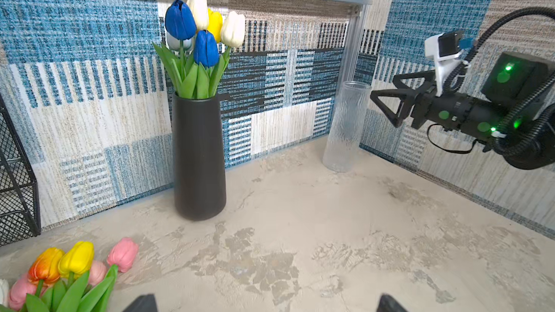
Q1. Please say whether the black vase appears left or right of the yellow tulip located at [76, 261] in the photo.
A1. right

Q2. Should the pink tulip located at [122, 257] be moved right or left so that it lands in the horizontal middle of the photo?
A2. right

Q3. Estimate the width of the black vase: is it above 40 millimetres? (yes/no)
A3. Yes.

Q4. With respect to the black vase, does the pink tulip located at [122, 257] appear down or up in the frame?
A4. down

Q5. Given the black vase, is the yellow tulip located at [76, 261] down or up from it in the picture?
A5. down

